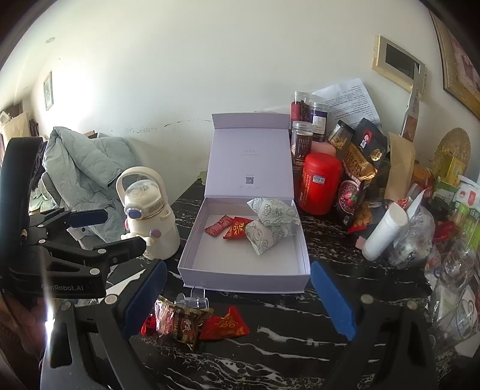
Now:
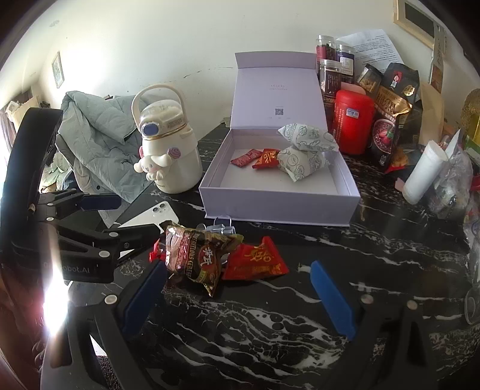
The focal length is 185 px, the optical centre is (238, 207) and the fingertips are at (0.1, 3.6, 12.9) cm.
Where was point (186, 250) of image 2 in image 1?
[171, 321]
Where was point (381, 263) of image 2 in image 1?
[330, 322]
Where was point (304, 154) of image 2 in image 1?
[268, 229]
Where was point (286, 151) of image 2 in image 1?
[253, 224]
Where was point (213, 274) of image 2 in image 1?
[192, 336]
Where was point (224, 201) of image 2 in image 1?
[198, 277]
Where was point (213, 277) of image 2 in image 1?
[192, 338]
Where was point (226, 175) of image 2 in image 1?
[200, 245]
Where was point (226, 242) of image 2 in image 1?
[200, 314]
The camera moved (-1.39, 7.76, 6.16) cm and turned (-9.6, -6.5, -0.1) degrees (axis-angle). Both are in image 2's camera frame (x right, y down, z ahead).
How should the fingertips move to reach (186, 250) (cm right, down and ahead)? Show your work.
Same point in image 1: (171, 321)
Lens distortion: too large to triangulate
Depth ~ 18.7 cm
Right of the camera ~ -5.5 cm
Down from the camera ~ 4.6 cm
Offset = (right, down, depth) - fingertips = (-5.5, 4.6, 18.7) - (0.1, 3.6, 12.9) = (-5.6, 1.0, 5.8) cm
Would closing now pinch that exact spot? no
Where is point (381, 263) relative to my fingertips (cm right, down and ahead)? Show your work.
Same point in image 1: (330, 322)
Lens distortion: too large to triangulate
Depth ~ 19.4 cm
Right of the camera ~ 20.3 cm
Down from the camera ~ 7.9 cm
Offset = (right, down, depth) - fingertips = (20.3, 7.9, 19.4) - (0.1, 3.6, 12.9) = (20.2, 4.3, 6.5) cm
Would closing now pinch that exact spot? no
